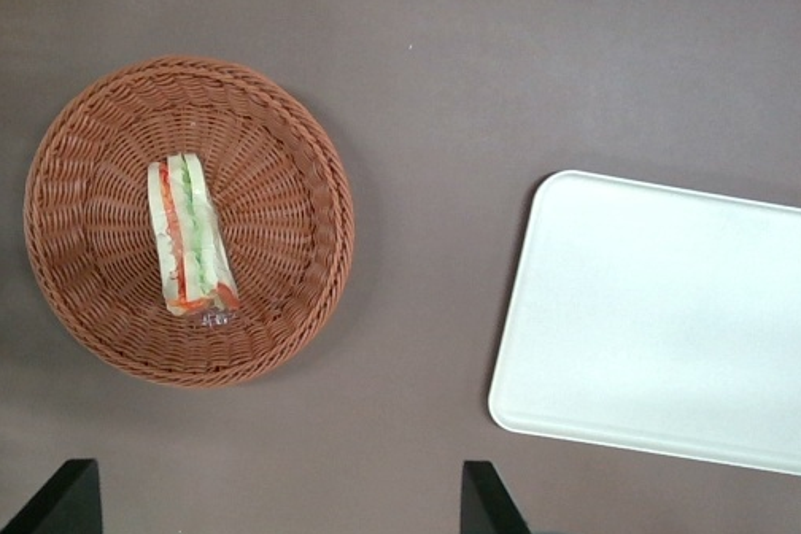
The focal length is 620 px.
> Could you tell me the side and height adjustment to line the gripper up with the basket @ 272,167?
0.040m left, 0.080m up
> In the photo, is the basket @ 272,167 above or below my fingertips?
above
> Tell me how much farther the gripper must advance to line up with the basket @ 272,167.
0.425m
